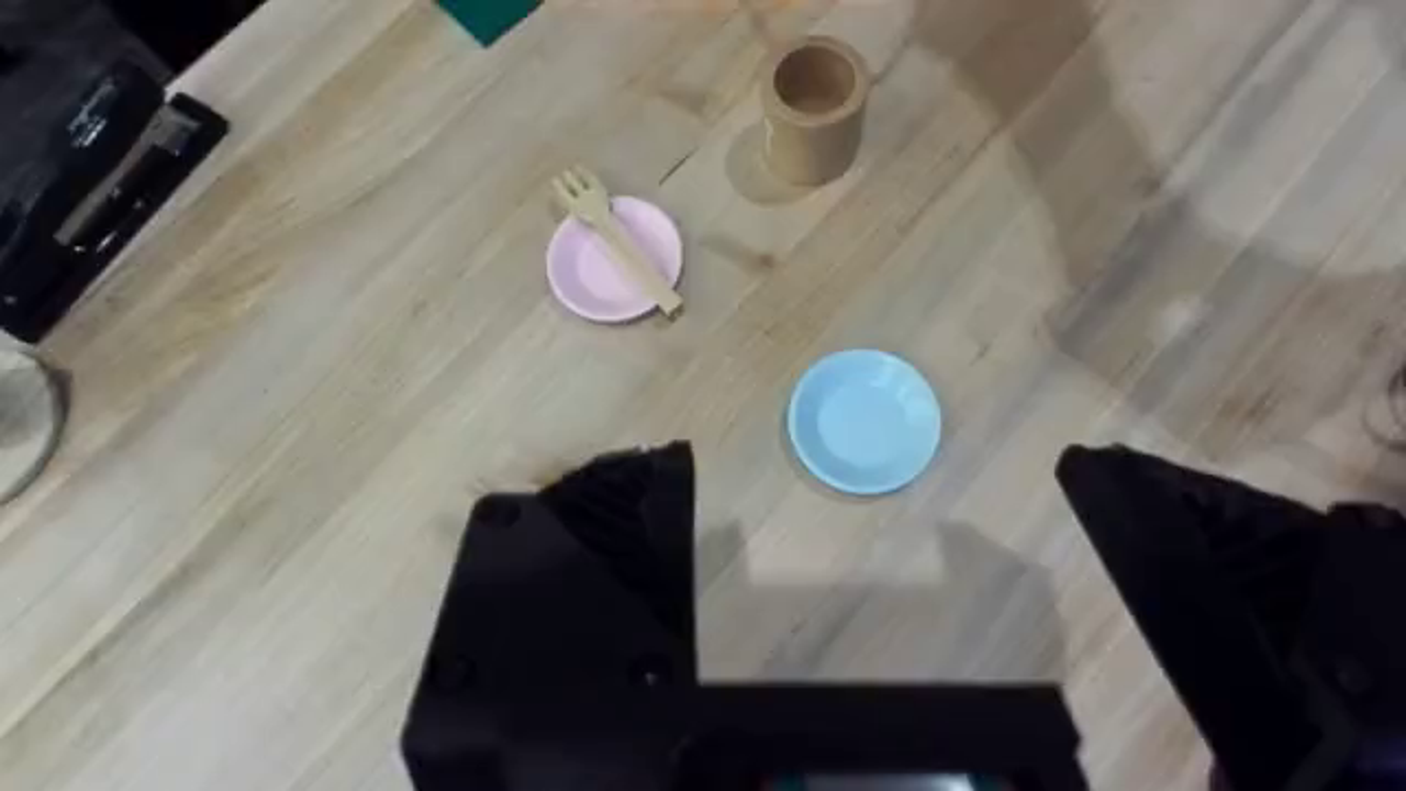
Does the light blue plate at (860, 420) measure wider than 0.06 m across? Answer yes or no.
yes

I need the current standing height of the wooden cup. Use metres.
0.058 m

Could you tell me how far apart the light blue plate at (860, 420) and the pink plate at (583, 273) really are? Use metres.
0.181 m

